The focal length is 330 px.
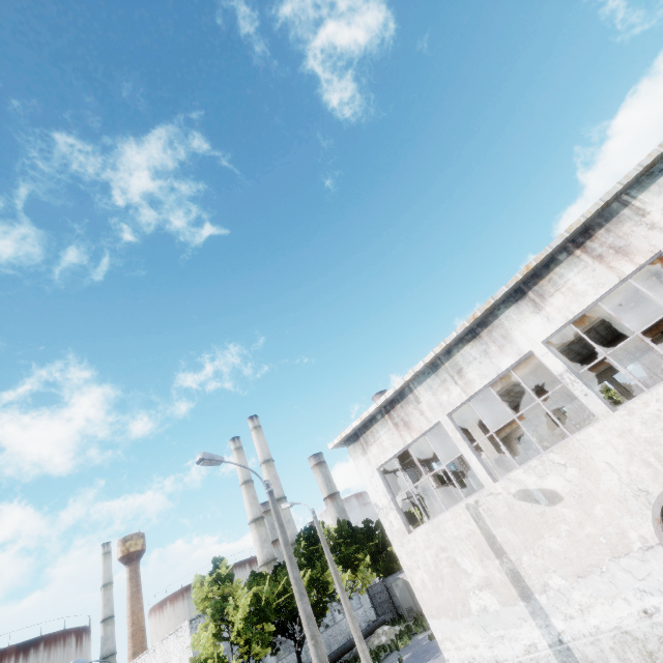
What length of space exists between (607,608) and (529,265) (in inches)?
379

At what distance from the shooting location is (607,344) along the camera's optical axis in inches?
932

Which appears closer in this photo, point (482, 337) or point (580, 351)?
point (482, 337)

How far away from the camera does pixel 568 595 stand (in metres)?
9.20

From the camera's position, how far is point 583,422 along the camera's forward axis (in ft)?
100

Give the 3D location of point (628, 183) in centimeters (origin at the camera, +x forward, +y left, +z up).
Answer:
(940, -841, 419)

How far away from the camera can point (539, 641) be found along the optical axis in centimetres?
950

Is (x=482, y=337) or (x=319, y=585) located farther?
(x=319, y=585)

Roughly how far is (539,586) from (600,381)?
64.1 ft

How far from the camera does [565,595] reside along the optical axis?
9.25 meters

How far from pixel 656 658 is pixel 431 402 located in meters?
8.08

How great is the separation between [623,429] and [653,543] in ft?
8.91

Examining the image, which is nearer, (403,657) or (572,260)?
(572,260)

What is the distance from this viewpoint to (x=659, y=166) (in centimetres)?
923

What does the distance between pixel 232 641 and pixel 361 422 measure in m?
18.0

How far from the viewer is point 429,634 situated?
2392 centimetres

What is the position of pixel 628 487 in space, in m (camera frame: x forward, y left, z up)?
(8.69, -7.78, -4.09)

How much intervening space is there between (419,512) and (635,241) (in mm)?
28443

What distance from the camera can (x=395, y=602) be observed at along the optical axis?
3694 cm

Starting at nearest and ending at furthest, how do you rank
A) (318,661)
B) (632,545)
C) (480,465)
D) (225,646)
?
(632,545) → (318,661) → (480,465) → (225,646)

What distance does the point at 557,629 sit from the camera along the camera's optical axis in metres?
9.25

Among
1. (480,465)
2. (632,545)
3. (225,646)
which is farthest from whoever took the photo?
(225,646)

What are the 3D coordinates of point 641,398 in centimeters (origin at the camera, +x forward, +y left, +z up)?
(877, -820, -177)
